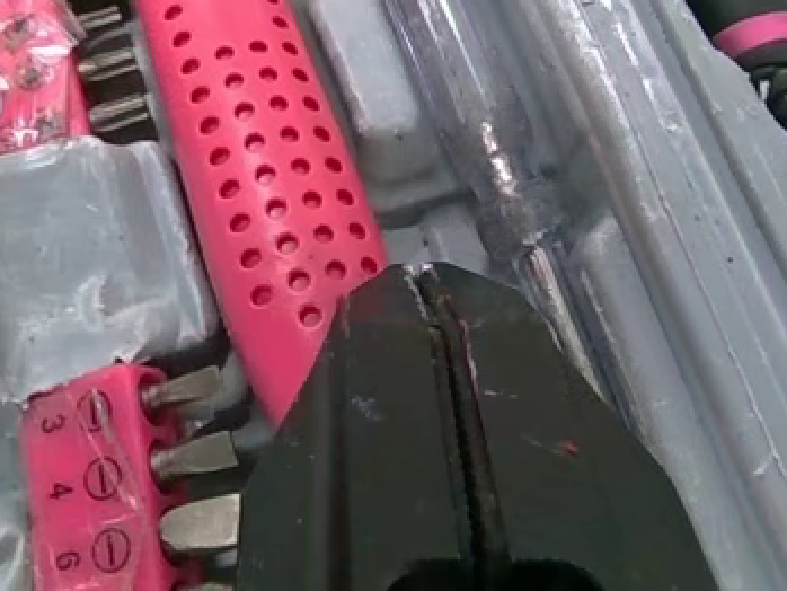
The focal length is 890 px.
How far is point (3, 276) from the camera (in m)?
0.11
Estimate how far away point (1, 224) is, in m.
0.11
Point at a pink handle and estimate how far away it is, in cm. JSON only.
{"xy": [287, 233], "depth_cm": 10.8}
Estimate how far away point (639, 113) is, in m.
0.11
